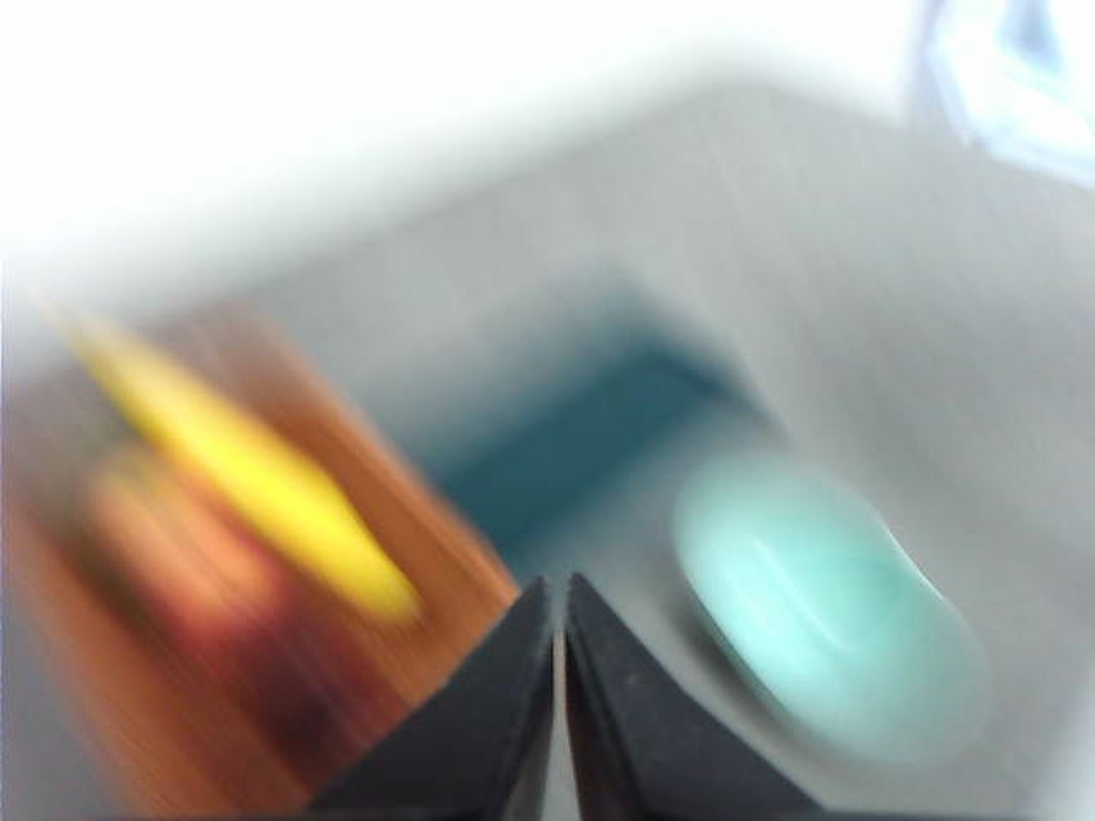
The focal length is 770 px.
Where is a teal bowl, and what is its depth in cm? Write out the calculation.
Position in the image: (822, 599)
Opposite edges: (701, 469), (936, 747)
Size in the image = sqrt((936 - 701)^2 + (747 - 469)^2) = 364 px
Real size ≈ 20.9 cm
Distance = focal length * real size / size in the image = 770 * 20.9 / 364 = 44.2 cm
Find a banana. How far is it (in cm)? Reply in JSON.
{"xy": [259, 481], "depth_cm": 45.1}
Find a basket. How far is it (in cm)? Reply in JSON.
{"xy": [103, 686], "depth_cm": 36.0}
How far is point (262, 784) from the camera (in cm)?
37.1
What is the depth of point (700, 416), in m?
0.569
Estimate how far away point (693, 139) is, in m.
0.872
